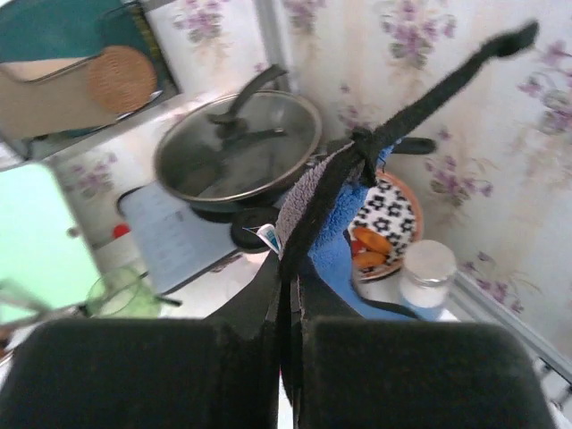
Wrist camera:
Operator: Distance of point x=29, y=152 from the lens?
A. 35.7in B. 21.5in
Robot: B. 21.5in
Operator: Distance of point x=397, y=147 from the lens?
A. 9.8in B. 20.4in
Robot: B. 20.4in
Operator: Distance of point x=235, y=99 from the lens?
A. 11.2in B. 23.3in C. 99.8in D. 48.2in
Robot: B. 23.3in
Operator: Distance of point x=137, y=112 from the lens?
A. 39.2in B. 23.2in
Robot: B. 23.2in
Operator: Distance of point x=59, y=29 from the lens?
A. 10.5in B. 5.9in C. 18.4in
Robot: C. 18.4in
